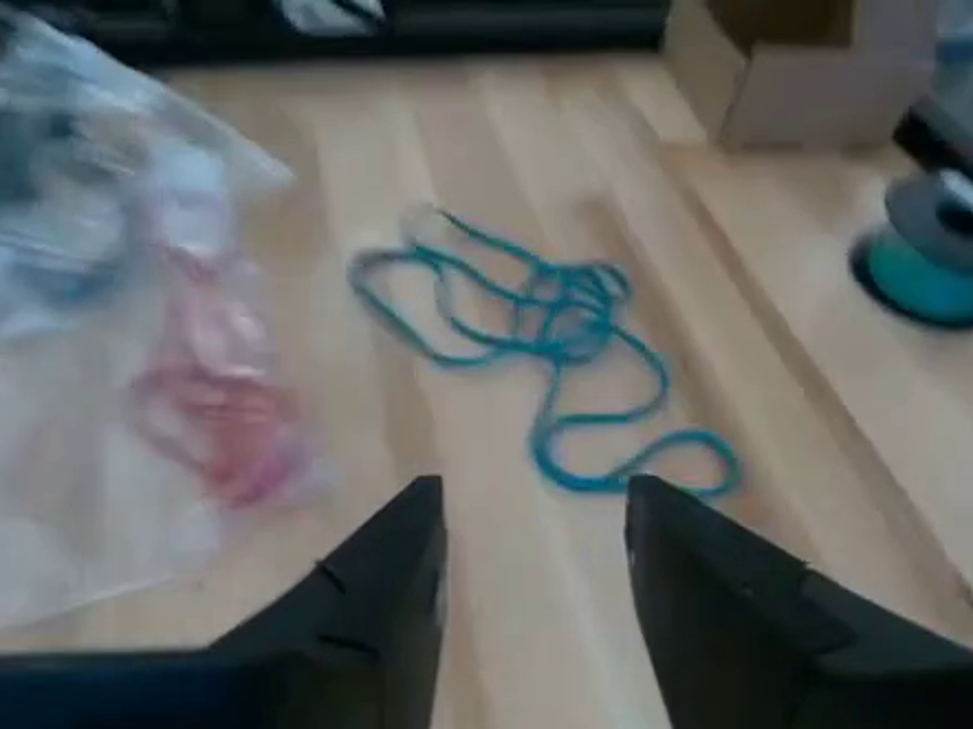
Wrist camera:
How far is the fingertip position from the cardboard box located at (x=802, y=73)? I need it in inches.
13.4 inches
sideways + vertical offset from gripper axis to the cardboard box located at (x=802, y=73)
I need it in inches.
5.8 inches to the right and 3.2 inches up
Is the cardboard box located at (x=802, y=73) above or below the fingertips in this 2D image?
above
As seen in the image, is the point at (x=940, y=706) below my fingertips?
yes
